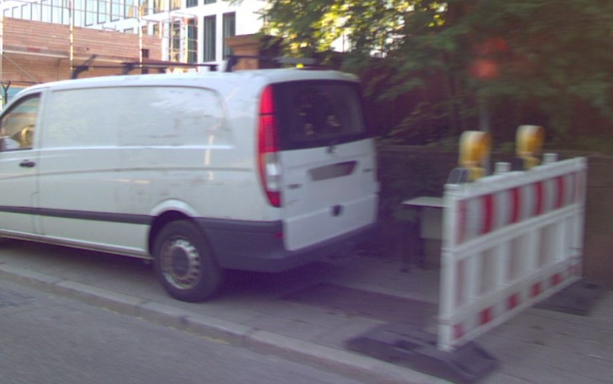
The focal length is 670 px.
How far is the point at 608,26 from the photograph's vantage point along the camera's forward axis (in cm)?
573

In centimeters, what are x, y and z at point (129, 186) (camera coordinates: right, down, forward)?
(-152, -4, 562)

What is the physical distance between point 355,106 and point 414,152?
111 cm

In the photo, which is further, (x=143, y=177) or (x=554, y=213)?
(x=143, y=177)

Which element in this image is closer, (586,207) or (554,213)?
(554,213)

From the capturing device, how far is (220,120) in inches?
202

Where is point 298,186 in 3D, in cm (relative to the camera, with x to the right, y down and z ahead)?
(-8, -4, 506)

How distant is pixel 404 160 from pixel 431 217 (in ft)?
2.33

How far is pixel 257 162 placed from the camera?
16.2ft

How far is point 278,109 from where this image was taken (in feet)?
16.2

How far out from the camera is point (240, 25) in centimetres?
4163

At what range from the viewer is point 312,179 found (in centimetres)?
522

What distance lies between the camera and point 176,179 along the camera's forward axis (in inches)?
209

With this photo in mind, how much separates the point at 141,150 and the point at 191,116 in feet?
1.95

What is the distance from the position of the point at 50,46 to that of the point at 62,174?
17.4 meters

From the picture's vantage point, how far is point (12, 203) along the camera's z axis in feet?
21.6

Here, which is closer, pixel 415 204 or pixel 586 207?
pixel 586 207

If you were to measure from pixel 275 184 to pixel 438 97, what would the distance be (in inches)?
228

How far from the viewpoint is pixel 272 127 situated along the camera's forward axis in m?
4.89

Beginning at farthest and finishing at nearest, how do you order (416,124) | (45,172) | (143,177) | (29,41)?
(29,41) > (416,124) > (45,172) > (143,177)

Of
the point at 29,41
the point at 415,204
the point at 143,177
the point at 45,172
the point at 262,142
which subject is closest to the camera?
the point at 262,142

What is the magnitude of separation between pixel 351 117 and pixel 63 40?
18.2 metres

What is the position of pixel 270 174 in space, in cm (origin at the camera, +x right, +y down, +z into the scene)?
(-27, -13, 487)
